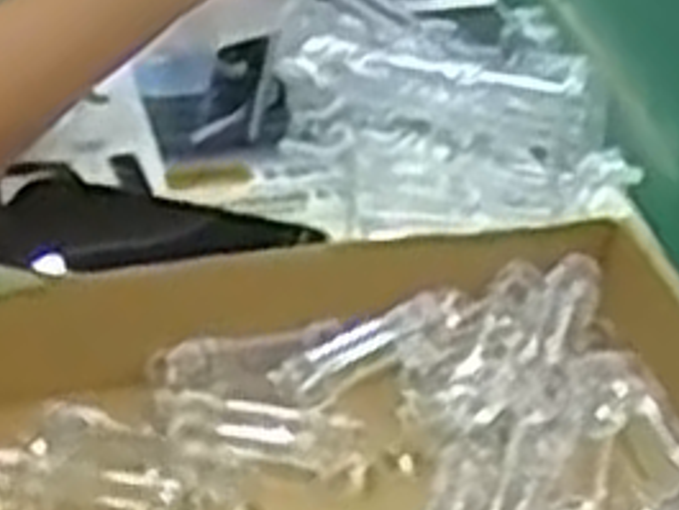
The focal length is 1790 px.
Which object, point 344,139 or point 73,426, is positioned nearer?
point 73,426

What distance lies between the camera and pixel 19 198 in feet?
2.76

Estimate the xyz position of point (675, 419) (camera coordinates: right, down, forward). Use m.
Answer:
(0.137, 0.067, 0.726)

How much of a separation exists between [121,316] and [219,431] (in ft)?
0.22

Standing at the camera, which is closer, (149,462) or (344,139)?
(149,462)

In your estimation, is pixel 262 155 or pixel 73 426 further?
pixel 262 155

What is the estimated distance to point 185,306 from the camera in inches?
29.54

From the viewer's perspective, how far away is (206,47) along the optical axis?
38.65 inches

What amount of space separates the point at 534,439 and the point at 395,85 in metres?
0.17

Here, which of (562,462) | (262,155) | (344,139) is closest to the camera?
(562,462)

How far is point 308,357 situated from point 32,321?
0.11 meters

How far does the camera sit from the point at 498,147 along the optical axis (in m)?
0.79

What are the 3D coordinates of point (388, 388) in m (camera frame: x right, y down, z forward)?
(0.020, 0.054, 0.734)

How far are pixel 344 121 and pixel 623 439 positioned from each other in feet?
0.62

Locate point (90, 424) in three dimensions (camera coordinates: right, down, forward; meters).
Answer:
(-0.095, 0.065, 0.707)

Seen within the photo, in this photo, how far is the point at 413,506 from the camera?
0.71 metres

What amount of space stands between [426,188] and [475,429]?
13.3 centimetres

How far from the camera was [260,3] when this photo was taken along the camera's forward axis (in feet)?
3.23

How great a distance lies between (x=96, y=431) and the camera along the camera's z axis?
0.71 m

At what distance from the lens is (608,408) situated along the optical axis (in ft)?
2.38

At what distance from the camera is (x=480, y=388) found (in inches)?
28.70

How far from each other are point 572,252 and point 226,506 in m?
0.19

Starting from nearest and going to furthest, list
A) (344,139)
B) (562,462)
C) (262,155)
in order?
(562,462), (344,139), (262,155)
